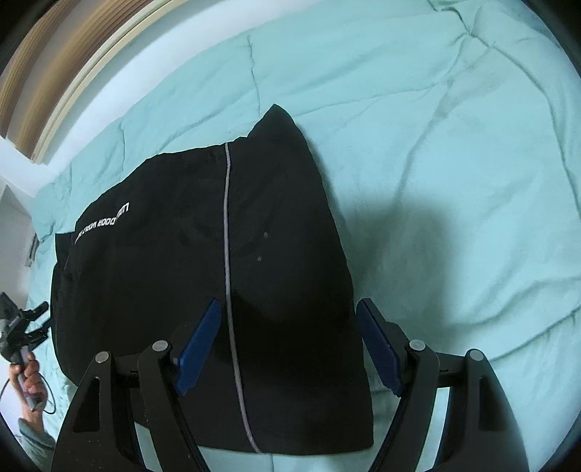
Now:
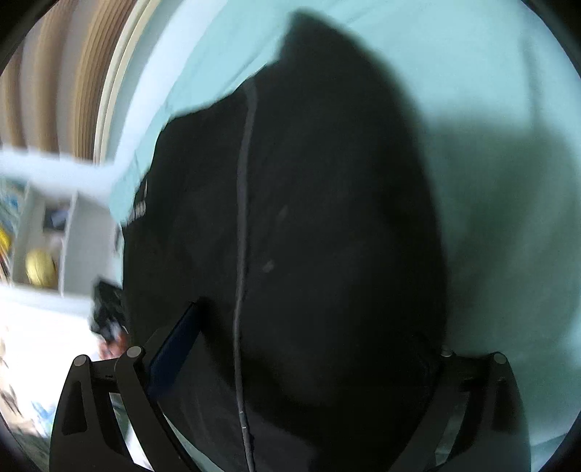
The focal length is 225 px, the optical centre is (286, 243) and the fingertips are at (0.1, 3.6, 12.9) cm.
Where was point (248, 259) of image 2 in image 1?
[231, 259]
